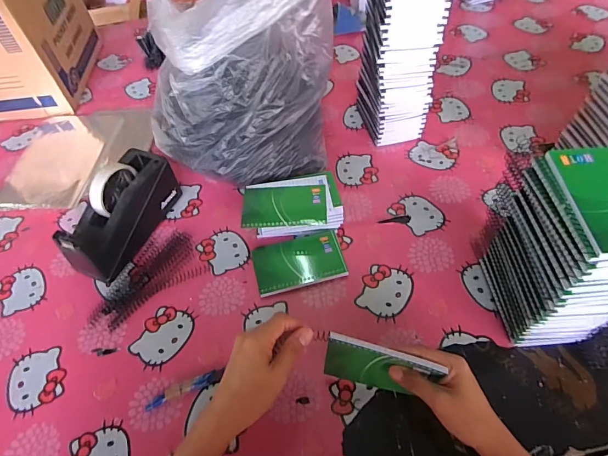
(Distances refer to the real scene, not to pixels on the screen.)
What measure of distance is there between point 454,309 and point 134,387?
44.5cm

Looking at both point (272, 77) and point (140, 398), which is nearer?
point (140, 398)

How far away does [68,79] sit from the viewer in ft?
2.92

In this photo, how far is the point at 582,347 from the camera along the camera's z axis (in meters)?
0.52

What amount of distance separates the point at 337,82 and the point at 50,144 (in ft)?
2.16

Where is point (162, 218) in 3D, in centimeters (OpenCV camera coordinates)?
(-24.4, -1.6, 68.6)

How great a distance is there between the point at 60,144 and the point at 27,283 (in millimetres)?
408

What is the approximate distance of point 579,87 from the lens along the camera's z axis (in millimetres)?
843

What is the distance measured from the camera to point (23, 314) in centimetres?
60.1

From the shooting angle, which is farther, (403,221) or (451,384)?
(403,221)

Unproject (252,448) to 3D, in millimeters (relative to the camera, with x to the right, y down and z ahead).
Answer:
(-61, 261, 472)

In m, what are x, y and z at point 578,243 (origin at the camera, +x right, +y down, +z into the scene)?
(0.256, 0.015, 0.371)

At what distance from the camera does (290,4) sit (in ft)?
1.93

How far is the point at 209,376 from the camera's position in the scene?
51.7 cm

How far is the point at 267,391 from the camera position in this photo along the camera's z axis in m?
0.41

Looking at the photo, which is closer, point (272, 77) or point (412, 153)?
point (272, 77)

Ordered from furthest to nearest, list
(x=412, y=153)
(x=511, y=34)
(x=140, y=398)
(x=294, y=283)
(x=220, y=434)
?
(x=511, y=34) → (x=412, y=153) → (x=294, y=283) → (x=140, y=398) → (x=220, y=434)

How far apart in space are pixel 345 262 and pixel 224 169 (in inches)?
9.92

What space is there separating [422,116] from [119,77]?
0.74 meters

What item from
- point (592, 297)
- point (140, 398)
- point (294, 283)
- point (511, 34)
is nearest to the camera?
point (592, 297)

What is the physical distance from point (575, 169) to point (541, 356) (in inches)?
10.02

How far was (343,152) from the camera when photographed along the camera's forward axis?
76.4 centimetres

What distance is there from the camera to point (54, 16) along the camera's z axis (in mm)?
856
